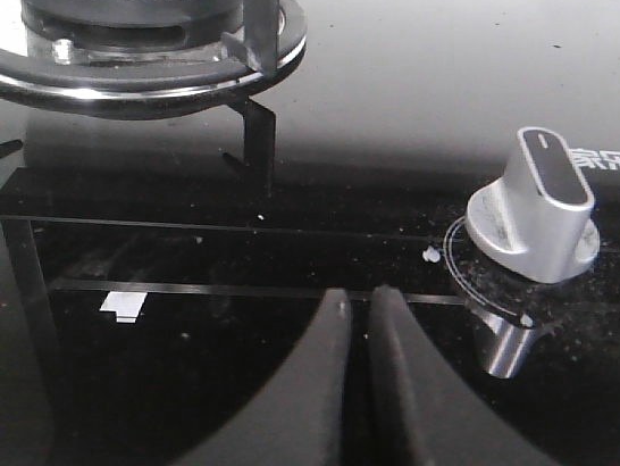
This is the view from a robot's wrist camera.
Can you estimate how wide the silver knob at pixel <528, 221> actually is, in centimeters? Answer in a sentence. Edge to edge, the silver knob at pixel <528, 221> spans 3.8 cm.
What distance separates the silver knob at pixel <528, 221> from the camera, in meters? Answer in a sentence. From the lens, the silver knob at pixel <528, 221> is about 0.169 m away.
